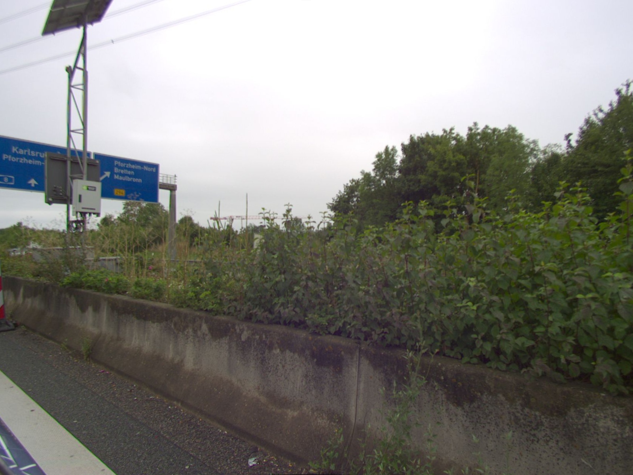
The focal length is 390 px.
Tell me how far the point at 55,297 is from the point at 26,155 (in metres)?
34.9

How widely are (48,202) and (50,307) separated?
3229 mm

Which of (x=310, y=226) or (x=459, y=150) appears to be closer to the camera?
(x=310, y=226)

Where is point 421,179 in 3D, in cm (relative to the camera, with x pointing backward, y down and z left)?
(-3205, -456, -851)

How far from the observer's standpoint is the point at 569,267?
198 cm

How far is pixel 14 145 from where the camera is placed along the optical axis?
108 feet

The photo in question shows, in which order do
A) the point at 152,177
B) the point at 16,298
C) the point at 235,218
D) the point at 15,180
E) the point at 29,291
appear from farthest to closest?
1. the point at 152,177
2. the point at 15,180
3. the point at 16,298
4. the point at 29,291
5. the point at 235,218

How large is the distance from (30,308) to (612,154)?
27721 mm

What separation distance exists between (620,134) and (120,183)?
133ft

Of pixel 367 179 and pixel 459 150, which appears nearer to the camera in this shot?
pixel 459 150

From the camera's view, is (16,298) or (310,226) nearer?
(310,226)

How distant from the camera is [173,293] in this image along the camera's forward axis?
5454 mm

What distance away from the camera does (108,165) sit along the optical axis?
38.6 m

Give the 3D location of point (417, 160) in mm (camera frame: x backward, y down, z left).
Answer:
(-34163, -6442, -8682)

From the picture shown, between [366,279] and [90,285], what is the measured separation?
14.2ft

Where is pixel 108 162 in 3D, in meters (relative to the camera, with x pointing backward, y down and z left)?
(-38.57, -7.19, 20.48)

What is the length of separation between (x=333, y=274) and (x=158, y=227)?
5810cm

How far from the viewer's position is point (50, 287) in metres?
6.55

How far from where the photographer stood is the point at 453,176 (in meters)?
30.5

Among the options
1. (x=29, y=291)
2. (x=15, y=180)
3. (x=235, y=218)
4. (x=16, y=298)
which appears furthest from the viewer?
(x=15, y=180)

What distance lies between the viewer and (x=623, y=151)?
21348 millimetres

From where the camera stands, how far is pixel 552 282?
2.19 m

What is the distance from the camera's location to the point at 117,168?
3925 centimetres
